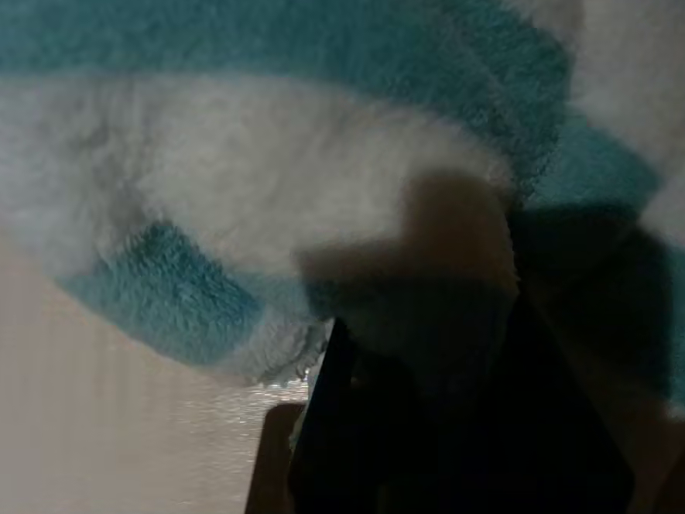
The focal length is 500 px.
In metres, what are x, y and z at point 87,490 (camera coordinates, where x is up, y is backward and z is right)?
(-0.059, -0.130, -0.064)

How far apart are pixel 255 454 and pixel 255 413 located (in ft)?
0.033

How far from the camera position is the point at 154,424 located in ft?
0.430

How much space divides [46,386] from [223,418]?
0.047 m

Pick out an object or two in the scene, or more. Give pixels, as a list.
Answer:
- cloth (280,157)

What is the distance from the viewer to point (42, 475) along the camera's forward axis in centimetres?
13.2

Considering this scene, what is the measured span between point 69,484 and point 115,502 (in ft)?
0.041

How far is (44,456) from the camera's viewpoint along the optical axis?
0.132 metres

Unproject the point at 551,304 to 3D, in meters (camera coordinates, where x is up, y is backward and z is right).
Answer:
(-0.012, -0.120, 0.052)

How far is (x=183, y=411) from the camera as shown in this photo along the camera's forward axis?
131 millimetres

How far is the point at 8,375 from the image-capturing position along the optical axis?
136 millimetres

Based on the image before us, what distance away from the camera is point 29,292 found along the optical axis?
5.47 inches

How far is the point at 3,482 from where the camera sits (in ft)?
0.434

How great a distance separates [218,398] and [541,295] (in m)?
0.086

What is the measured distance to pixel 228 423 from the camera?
0.130 m
